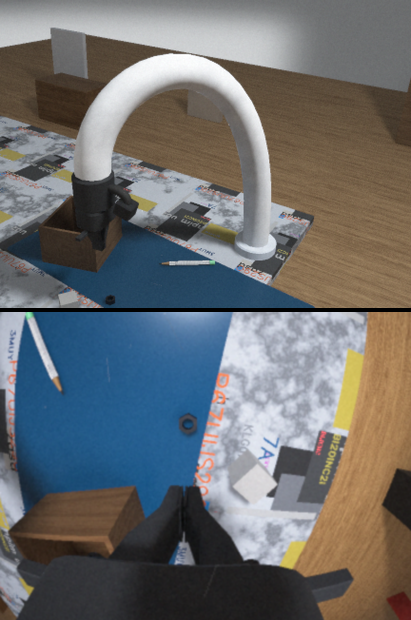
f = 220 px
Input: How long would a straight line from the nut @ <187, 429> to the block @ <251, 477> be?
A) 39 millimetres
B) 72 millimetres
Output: B
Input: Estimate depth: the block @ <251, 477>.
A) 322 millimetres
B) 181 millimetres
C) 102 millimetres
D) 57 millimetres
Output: B
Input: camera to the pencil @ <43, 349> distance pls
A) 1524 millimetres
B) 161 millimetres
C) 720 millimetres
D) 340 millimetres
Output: B
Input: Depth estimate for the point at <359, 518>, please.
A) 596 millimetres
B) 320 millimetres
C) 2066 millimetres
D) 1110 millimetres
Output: D
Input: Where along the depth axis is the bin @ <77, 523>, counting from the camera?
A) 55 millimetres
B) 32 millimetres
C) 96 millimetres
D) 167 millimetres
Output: D
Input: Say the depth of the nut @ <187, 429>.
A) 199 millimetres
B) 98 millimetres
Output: A
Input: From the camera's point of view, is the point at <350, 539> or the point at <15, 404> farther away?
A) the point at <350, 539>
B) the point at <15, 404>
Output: A
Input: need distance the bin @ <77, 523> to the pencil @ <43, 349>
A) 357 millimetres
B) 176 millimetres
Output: B
